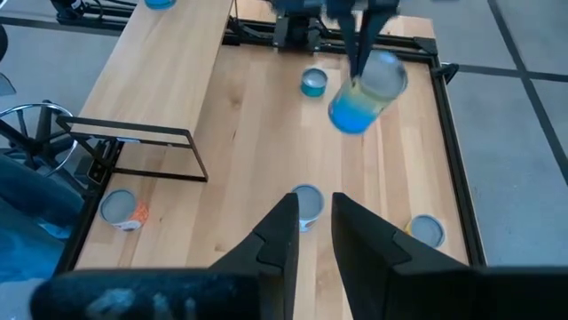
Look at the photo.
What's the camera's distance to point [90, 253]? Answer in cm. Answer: 50.8 centimetres
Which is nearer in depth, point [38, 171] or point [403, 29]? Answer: point [403, 29]
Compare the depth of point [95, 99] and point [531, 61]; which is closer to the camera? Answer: point [95, 99]
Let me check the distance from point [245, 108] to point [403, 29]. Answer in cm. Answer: 53.3 centimetres
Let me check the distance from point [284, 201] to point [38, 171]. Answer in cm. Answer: 170.8 centimetres
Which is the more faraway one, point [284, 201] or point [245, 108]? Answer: point [245, 108]
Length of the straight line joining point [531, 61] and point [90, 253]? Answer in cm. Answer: 285.2 centimetres
